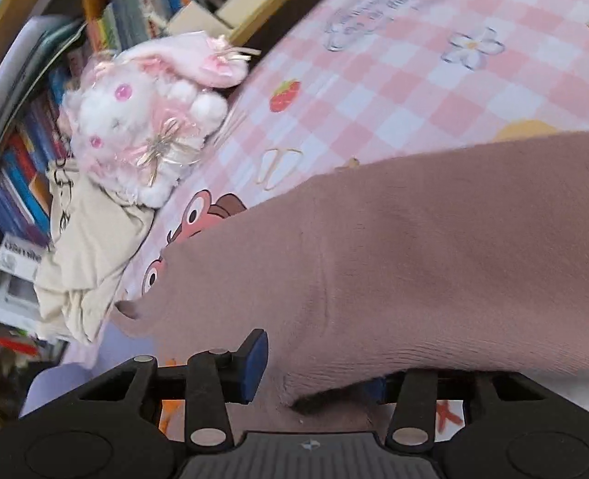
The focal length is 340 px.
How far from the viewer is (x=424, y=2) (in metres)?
0.227

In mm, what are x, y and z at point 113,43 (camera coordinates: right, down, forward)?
(-248, -270, 365)

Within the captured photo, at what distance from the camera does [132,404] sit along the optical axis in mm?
63

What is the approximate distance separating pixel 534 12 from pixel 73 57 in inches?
20.91

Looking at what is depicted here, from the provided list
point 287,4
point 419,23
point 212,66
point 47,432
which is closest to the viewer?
point 47,432

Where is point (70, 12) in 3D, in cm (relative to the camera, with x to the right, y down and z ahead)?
(-31.9, -32.5, 32.6)

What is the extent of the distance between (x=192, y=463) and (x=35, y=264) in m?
0.575

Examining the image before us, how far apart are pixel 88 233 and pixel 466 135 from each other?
17.93 inches

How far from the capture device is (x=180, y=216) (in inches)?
14.03

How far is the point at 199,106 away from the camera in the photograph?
0.341 metres

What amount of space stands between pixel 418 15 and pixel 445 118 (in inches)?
4.88

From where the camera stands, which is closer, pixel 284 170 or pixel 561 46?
pixel 561 46

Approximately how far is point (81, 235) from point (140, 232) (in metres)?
0.115

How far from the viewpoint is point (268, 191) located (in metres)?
0.263

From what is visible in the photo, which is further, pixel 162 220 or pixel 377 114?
pixel 162 220

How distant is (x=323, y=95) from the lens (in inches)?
10.41

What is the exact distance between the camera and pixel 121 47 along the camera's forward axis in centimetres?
37.2

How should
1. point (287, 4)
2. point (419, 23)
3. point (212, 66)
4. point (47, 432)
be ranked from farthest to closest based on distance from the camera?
point (287, 4)
point (212, 66)
point (419, 23)
point (47, 432)

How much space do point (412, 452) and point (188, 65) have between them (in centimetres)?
37.0

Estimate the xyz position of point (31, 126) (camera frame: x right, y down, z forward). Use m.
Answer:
(-0.392, -0.173, 0.380)

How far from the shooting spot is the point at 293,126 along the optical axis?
0.275 meters

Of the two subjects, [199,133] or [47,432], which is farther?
[199,133]

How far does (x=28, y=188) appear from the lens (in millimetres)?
430
